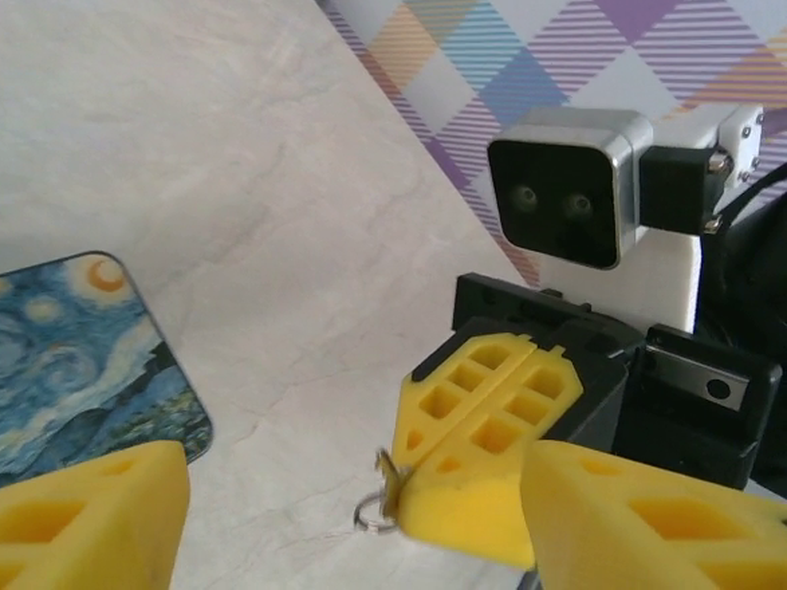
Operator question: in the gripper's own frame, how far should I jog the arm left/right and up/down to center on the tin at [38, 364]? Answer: 5.9 inches left, 3.0 inches down.
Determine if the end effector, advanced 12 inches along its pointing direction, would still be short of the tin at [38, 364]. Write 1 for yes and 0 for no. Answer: 0
